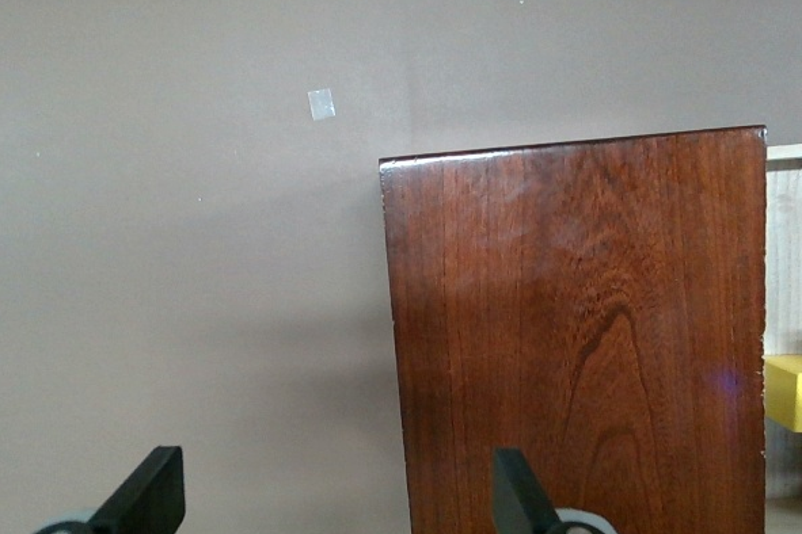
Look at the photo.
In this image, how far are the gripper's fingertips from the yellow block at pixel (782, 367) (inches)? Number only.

16.9

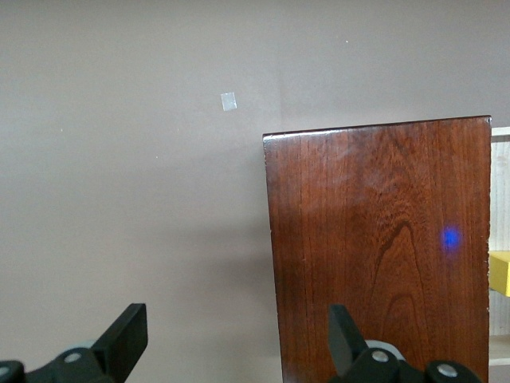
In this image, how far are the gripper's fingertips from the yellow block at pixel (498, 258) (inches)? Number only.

16.8

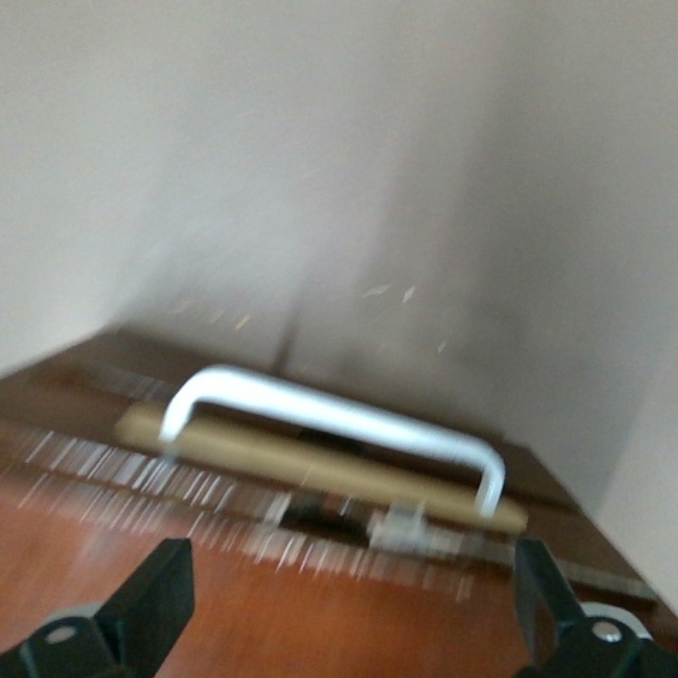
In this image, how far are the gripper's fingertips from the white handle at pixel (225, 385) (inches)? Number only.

4.5

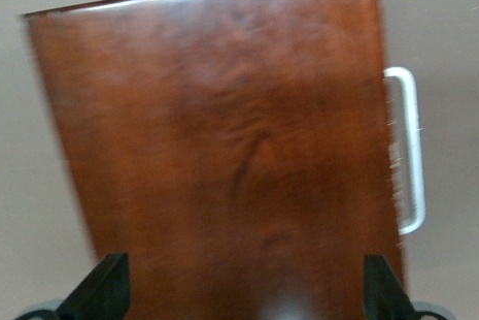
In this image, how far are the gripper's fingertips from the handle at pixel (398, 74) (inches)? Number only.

15.8

